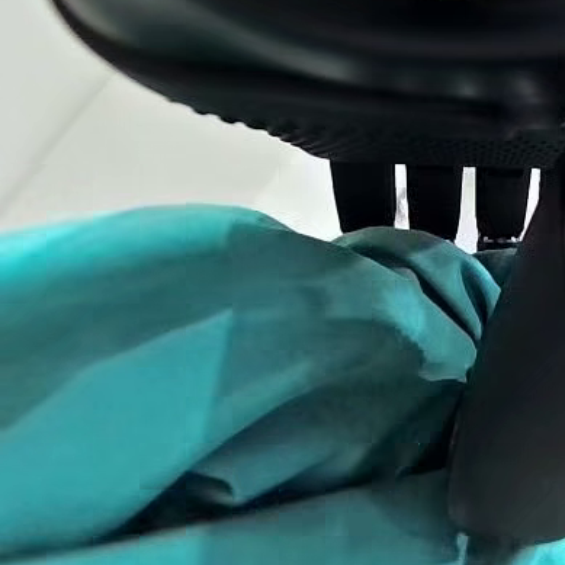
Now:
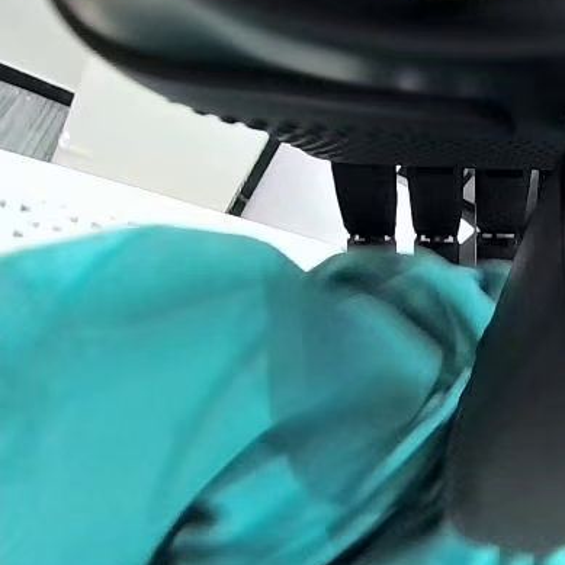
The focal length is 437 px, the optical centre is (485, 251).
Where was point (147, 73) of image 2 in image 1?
on the gripper
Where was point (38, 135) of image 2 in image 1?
out of view
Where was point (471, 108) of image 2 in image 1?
on the gripper
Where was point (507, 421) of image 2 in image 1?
on the gripper
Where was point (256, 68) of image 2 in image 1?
on the gripper
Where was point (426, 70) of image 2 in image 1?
on the gripper
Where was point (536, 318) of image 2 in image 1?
on the gripper
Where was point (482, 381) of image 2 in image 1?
on the gripper
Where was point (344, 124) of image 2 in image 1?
on the gripper
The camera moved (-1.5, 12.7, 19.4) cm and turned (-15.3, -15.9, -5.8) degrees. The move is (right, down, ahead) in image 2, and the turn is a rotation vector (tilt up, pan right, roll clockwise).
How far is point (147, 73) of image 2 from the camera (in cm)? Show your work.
In image 1: it moves with the camera, so can't triangulate
Depth by eye ≈ 6.1 cm
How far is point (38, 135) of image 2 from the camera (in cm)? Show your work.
In image 1: out of view, so can't triangulate
Depth by eye ≈ 89.4 cm
